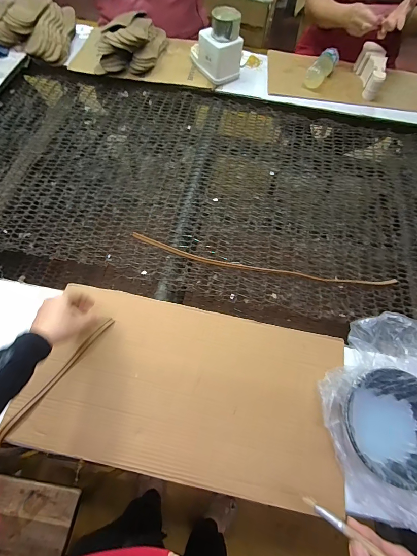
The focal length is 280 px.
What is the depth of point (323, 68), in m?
0.928
